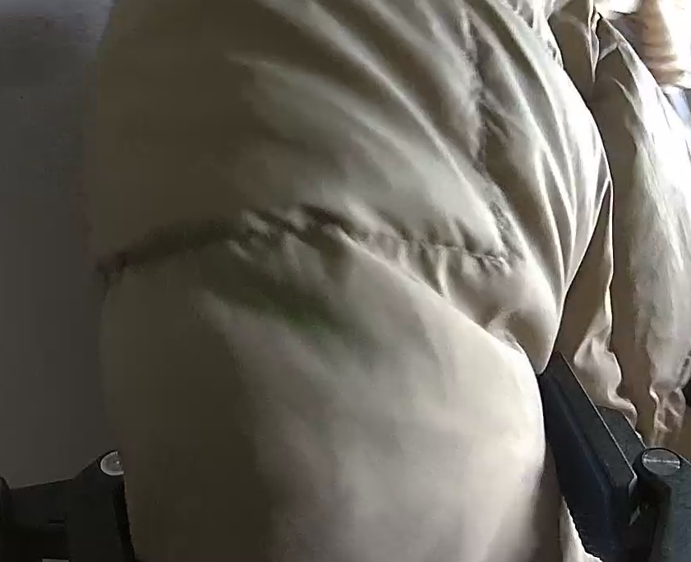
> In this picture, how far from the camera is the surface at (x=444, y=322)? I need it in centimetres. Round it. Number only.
7
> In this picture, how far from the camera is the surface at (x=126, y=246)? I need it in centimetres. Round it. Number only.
7
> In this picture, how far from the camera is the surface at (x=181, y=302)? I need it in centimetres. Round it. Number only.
6
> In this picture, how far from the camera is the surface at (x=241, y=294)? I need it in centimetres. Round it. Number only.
6
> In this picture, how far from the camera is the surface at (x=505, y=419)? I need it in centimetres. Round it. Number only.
8
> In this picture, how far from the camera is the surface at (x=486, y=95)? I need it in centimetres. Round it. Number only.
8
